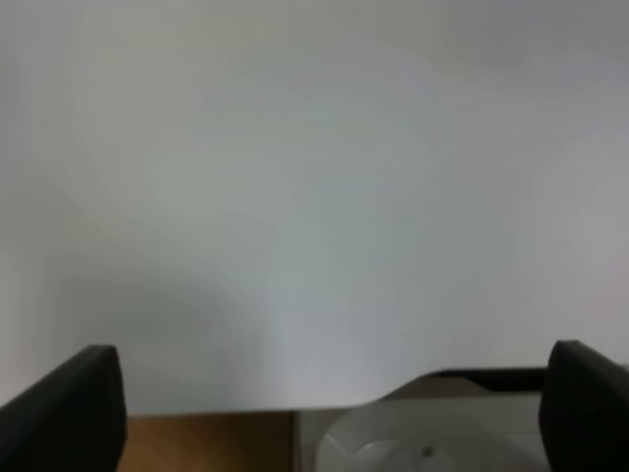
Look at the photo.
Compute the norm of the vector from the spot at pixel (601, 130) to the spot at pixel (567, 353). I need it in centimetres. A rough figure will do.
25
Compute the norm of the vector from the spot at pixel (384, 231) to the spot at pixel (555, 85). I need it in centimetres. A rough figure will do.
12
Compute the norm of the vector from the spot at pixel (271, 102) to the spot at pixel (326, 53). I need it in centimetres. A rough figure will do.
4
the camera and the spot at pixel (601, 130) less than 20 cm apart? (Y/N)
N
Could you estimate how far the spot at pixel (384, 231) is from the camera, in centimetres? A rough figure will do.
33
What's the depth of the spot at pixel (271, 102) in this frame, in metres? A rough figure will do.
0.30
